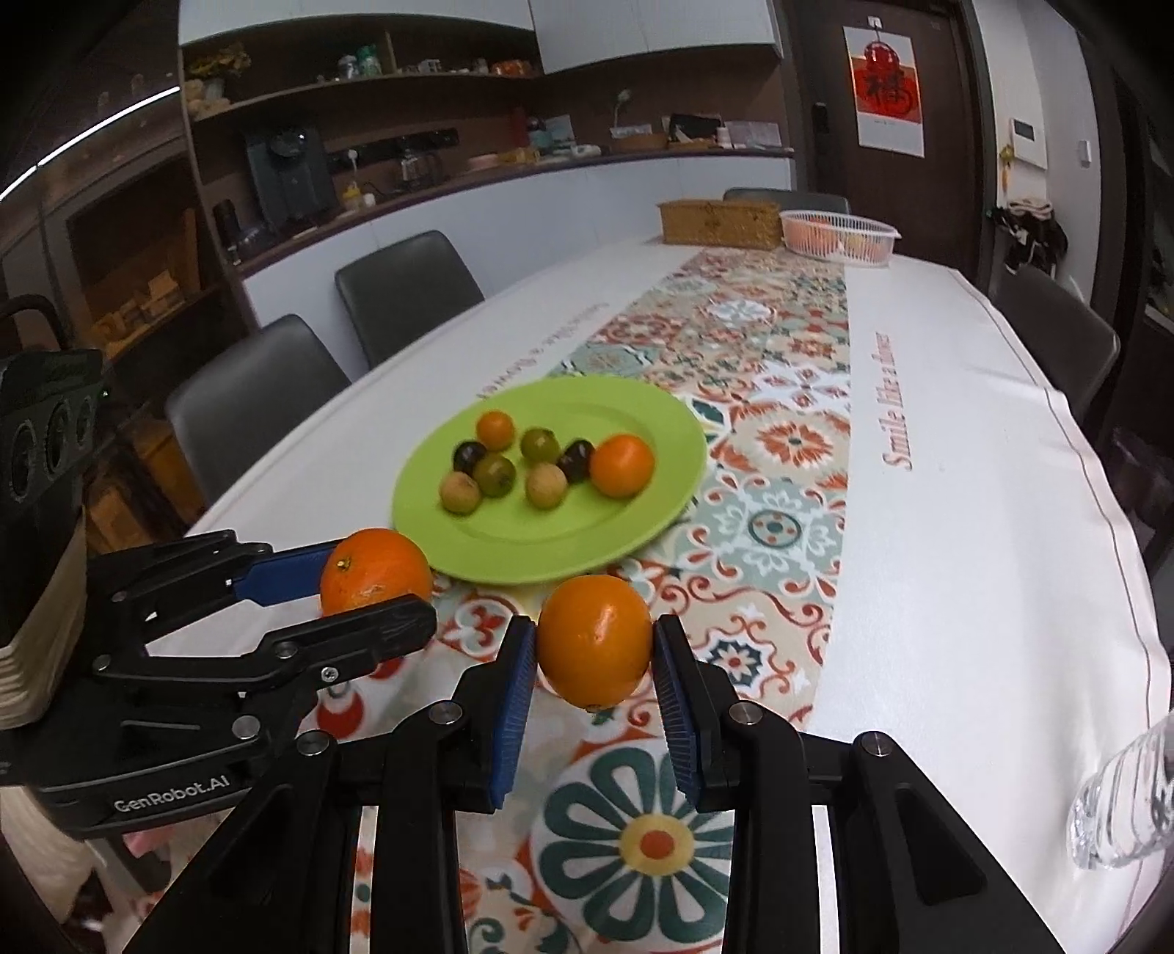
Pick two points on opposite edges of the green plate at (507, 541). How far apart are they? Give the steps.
Physical size ≈ 21.3 cm
Opposite edges: (393, 525), (703, 435)
Size in pixels = √((703 - 393)² + (525 - 435)²) = 323 px
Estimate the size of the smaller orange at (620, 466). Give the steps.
Physical size ≈ 3.9 cm
Opposite edges: (598, 489), (644, 442)
Size in pixels = √((644 - 598)² + (489 - 442)²) = 66 px
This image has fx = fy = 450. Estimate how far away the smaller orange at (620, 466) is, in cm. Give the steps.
Distance from the camera = focal length × physical size / size in pixels = 450 × 3.9 / 66 = 26.6 cm
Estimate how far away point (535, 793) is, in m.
0.164
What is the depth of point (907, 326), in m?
0.446
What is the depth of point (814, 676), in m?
0.182
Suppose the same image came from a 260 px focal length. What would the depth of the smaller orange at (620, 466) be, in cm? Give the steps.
Distance from the camera = focal length × physical size / size in pixels = 260 × 3.9 / 66 = 15.4 cm
